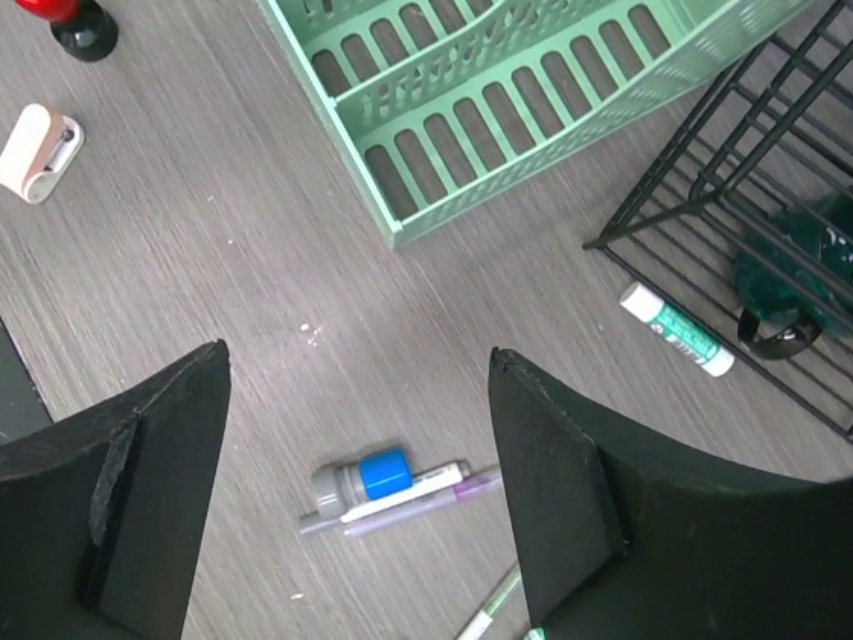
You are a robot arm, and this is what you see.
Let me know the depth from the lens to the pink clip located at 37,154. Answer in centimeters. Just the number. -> 39.6
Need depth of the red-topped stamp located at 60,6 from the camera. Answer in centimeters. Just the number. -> 37.2
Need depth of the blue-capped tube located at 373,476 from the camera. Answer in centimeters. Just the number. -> 38.5
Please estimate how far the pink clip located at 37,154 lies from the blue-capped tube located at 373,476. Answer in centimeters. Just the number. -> 30.8
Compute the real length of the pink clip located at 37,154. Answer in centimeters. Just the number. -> 6.3
